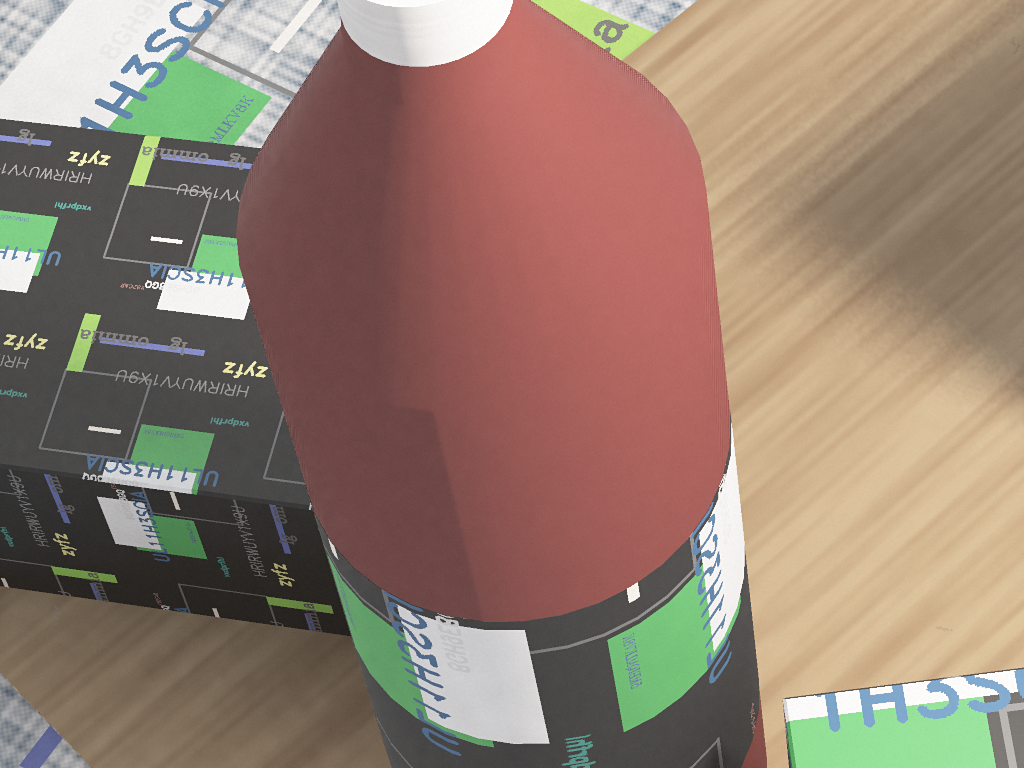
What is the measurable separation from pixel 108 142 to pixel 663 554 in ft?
0.829

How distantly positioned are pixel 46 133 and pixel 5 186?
18 millimetres

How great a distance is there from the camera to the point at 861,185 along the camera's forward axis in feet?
3.059

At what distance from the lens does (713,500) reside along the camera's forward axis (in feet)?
2.309

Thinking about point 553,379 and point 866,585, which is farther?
point 866,585

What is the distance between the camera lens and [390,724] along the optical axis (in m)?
0.769

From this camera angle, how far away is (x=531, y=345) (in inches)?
24.55

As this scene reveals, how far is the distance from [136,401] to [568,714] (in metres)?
0.168

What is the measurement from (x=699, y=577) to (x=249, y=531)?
159 millimetres

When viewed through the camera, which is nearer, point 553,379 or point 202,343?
point 553,379

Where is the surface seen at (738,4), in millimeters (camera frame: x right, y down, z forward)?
(63, -105, 970)

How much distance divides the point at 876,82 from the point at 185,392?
0.223m

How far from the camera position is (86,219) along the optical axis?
87.5 centimetres

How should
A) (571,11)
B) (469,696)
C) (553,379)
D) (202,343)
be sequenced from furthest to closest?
1. (571,11)
2. (202,343)
3. (469,696)
4. (553,379)

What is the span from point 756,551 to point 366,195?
11.25 inches

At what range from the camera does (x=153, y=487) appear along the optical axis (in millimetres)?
831

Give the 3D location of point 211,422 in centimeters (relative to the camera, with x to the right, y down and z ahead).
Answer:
(-7.2, 0.9, 83.8)

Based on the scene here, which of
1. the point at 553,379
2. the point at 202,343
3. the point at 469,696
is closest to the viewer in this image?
the point at 553,379

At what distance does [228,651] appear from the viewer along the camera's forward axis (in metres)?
0.876

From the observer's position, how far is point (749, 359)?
90.6 cm

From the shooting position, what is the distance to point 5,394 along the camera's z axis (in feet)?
2.786

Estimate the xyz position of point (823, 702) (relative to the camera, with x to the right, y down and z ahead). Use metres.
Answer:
(0.066, 0.068, 0.747)
